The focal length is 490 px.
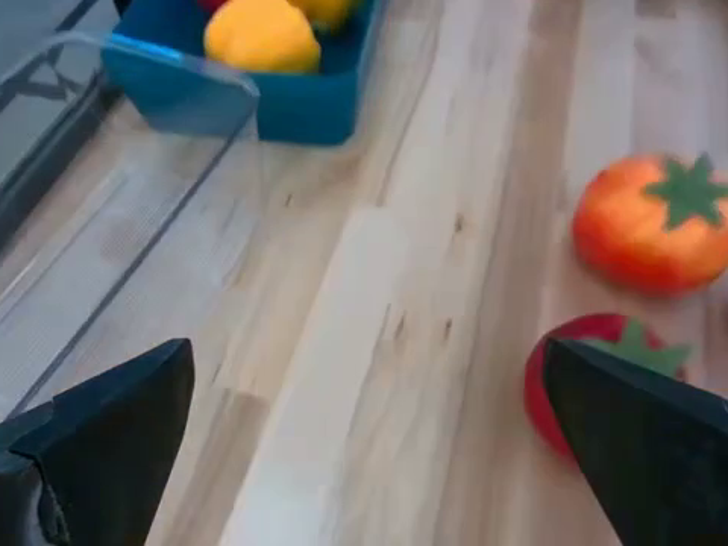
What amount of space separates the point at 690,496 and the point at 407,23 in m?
0.454

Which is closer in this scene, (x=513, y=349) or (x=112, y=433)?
(x=112, y=433)

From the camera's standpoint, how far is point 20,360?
0.281 m

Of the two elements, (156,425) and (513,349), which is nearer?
(156,425)

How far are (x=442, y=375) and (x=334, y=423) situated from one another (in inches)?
2.57

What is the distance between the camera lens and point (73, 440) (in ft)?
0.203

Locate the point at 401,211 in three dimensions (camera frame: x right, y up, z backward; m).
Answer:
(0.024, 0.041, -0.337)

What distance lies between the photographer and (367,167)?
14.10 inches

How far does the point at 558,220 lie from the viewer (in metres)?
0.332

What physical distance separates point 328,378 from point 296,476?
5.5 centimetres

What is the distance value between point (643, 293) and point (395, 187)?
16.7 centimetres

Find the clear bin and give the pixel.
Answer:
[144,205]

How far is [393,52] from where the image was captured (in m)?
0.426

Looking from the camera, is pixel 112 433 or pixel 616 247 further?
pixel 616 247

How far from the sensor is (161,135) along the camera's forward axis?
37.8 cm

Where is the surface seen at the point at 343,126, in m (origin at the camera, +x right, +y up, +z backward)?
(-0.015, 0.105, -0.352)

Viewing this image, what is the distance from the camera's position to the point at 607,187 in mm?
282

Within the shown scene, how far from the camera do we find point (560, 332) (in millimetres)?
236
